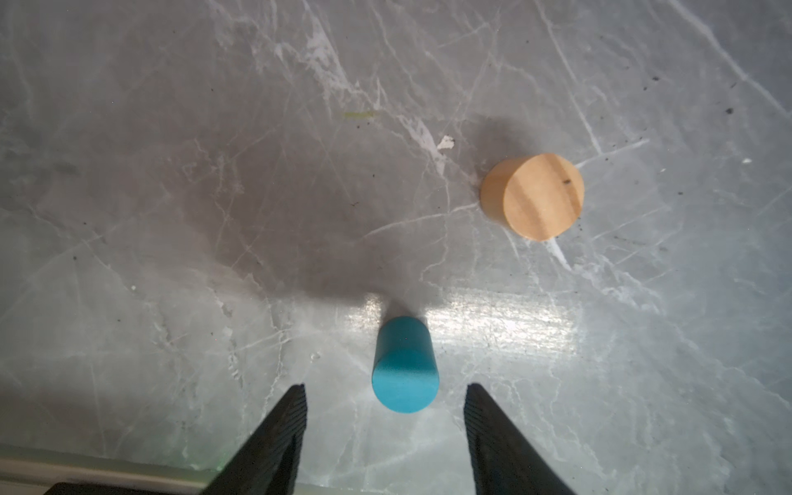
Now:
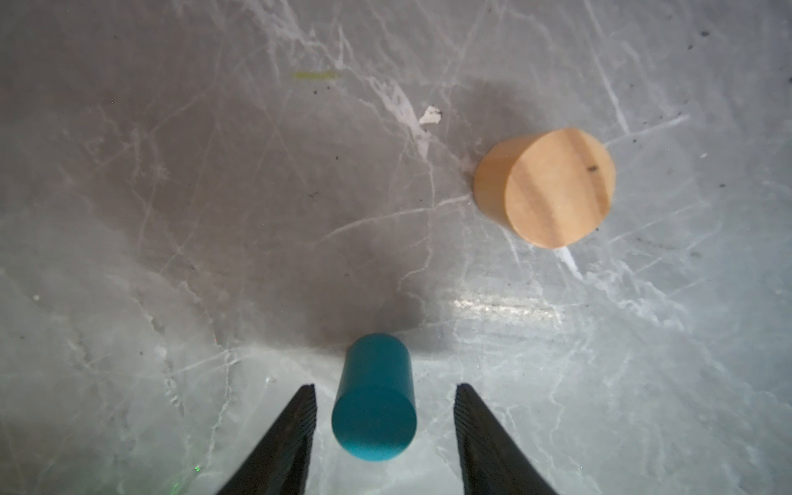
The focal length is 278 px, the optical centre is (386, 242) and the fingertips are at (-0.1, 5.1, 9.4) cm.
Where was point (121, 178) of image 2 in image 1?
[207, 193]
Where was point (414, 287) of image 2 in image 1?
[434, 277]
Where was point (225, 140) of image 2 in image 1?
[288, 163]
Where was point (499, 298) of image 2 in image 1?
[503, 286]
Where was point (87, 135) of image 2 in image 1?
[184, 161]
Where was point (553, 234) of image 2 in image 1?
[540, 230]
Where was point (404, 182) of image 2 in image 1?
[425, 193]
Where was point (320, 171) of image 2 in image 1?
[360, 186]
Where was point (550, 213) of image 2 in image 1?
[537, 214]
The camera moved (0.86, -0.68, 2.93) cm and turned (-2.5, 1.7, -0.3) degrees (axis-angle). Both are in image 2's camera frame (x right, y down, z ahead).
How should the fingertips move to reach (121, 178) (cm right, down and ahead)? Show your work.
Same point in image 1: (207, 193)
Lens distortion: small
With the camera's turn undone = (207, 193) rotated by (2.5, -1.7, 0.3) degrees = (194, 178)
Parallax in x = 194 - 121 = 73 px
Pixels from centre = 194 - 386 = -192 px
Depth = (focal length * move right - pixels from centre * move ahead) / parallax = (278 * 0.86 - (-192) * 2.93) / 73 = (239.08 - (-562.56)) / 73 = 801.64 / 73 = 11.0 cm
Right of the camera = (x - centre x) * depth / focal length = (121 - 386) * 11.0 / 278 = -10.5 cm
Down from the camera = (y - centre y) * depth / focal length = (178 - 242) * 11.0 / 278 = -2.5 cm
Offset = (right, down, depth) - fingertips = (-10.5, -2.5, 11.0) - (-0.1, 5.1, 9.4) = (-10.4, -7.6, 1.6) cm
Between the fingers? no
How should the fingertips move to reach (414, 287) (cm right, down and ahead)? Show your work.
Same point in image 1: (434, 277)
Lens distortion: small
With the camera's turn undone = (434, 277) rotated by (2.5, -1.7, 0.3) degrees = (425, 265)
Parallax in y = 265 - 287 = -22 px
Pixels from centre = 265 - 242 = 23 px
Depth = (focal length * move down - pixels from centre * move ahead) / parallax = (278 * (-0.68) - 23 * 2.93) / (-22) = (-189.04 - 67.39) / (-22) = -256.43 / (-22) = 11.7 cm
Right of the camera = (x - centre x) * depth / focal length = (414 - 386) * 11.7 / 278 = 1.2 cm
Down from the camera = (y - centre y) * depth / focal length = (287 - 242) * 11.7 / 278 = 1.9 cm
Offset = (right, down, depth) - fingertips = (1.2, 1.9, 11.7) - (-0.1, 5.1, 9.4) = (1.3, -3.2, 2.3) cm
Between the fingers? no
